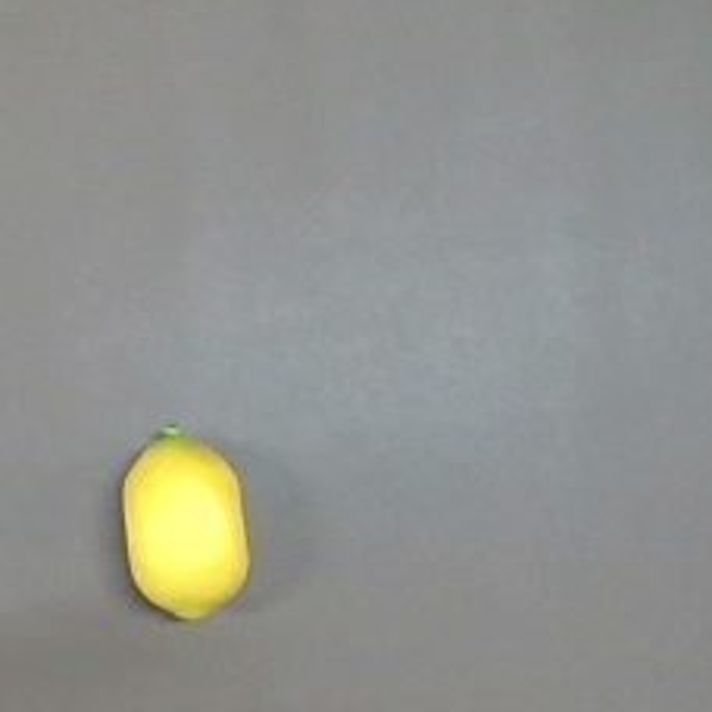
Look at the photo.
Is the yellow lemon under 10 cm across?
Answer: Yes
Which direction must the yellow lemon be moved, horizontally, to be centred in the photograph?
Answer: Right
